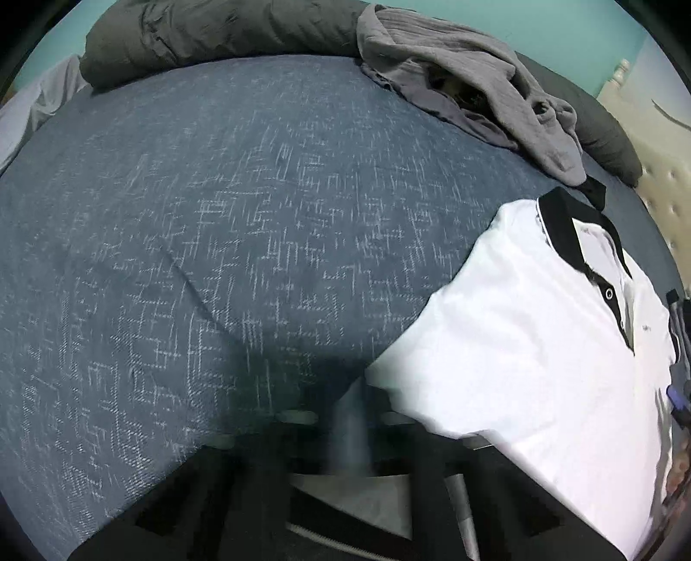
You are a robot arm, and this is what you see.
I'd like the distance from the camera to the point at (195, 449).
9.2 centimeters.
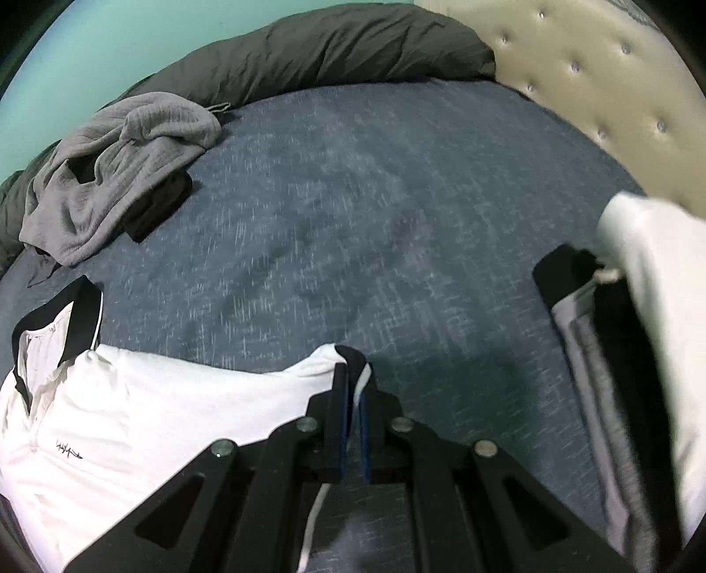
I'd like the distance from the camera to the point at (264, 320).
18.8 centimeters.
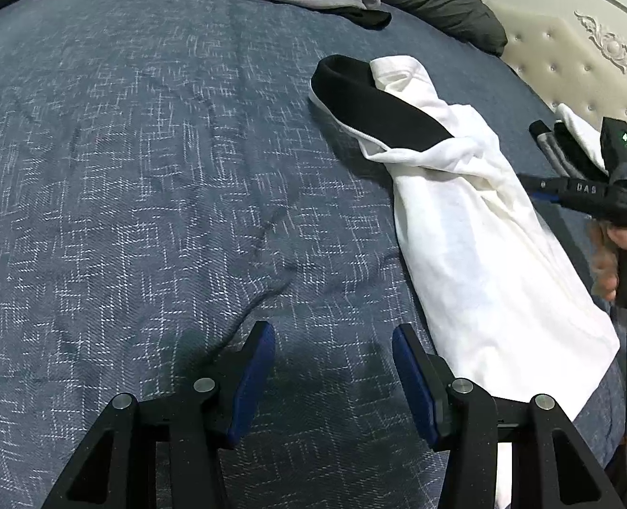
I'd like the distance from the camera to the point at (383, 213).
19.0 centimeters.
